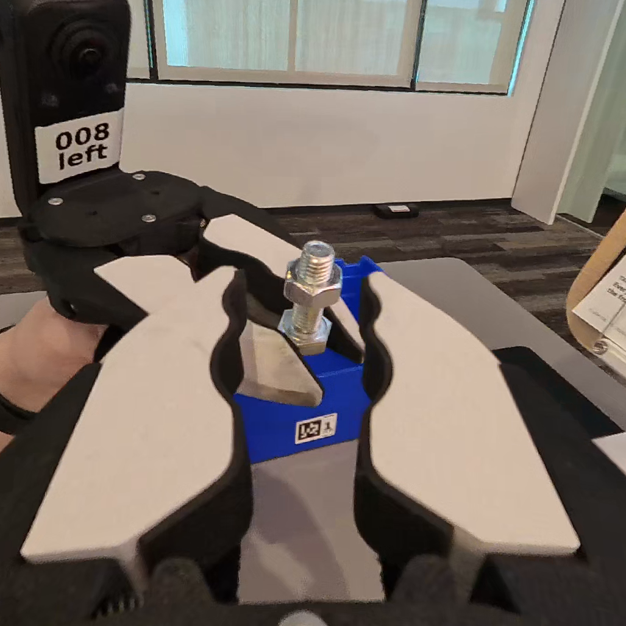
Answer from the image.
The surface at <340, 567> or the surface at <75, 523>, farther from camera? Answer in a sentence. The surface at <340, 567> is farther.
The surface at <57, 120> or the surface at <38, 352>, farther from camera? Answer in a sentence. The surface at <38, 352> is farther.
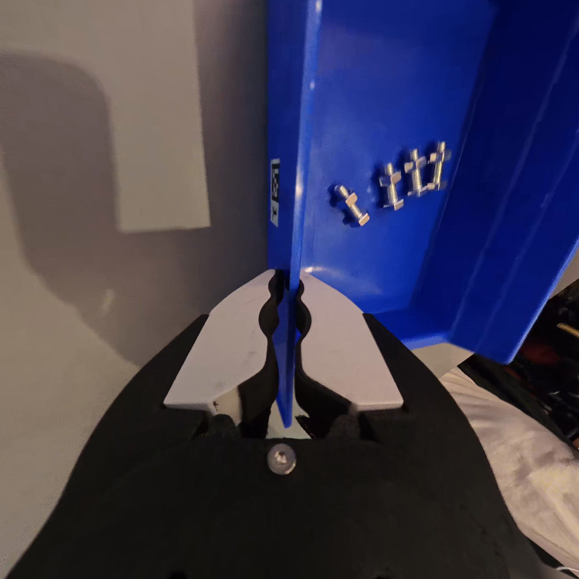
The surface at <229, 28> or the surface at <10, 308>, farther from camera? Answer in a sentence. The surface at <10, 308> is farther.
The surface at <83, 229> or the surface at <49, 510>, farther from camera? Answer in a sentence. The surface at <49, 510> is farther.
